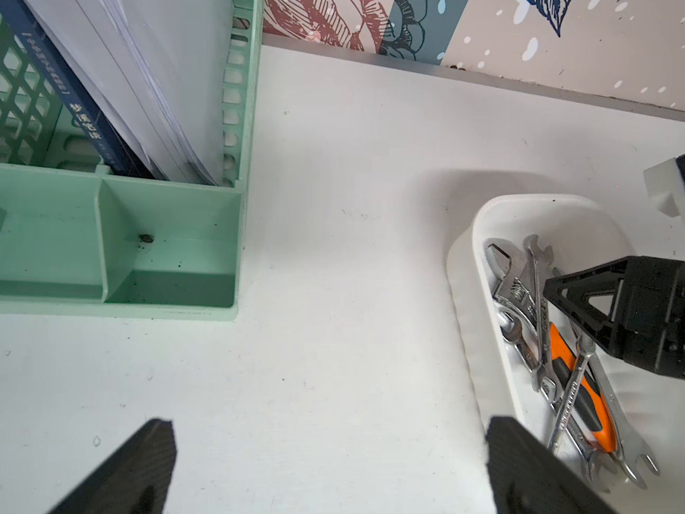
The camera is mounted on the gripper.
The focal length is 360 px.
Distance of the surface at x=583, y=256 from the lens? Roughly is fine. roughly 36 centimeters
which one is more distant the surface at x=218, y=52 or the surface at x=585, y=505 the surface at x=218, y=52
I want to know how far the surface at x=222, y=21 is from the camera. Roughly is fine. roughly 33 centimeters
